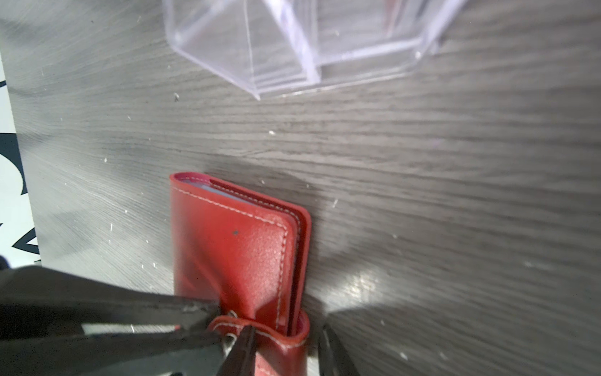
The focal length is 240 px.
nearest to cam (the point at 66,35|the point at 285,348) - The point at 285,348
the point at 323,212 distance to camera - 9 cm
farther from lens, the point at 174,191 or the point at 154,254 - The point at 154,254
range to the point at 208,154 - 12 cm
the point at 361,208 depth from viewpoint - 8 cm
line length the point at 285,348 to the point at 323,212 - 5 cm
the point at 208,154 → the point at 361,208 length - 8 cm
